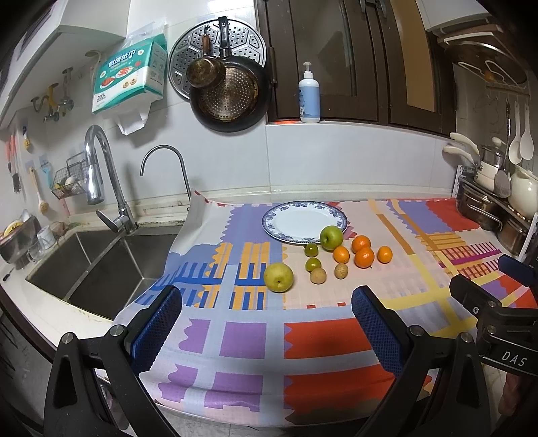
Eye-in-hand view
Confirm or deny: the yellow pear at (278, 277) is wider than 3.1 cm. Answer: yes
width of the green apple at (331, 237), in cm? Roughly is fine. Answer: 5 cm
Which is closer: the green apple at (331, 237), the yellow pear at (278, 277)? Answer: the yellow pear
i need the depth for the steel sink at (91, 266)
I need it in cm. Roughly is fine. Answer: 45 cm
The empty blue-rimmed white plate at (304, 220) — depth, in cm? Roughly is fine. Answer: 54 cm
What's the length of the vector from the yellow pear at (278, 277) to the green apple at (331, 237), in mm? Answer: 144 mm
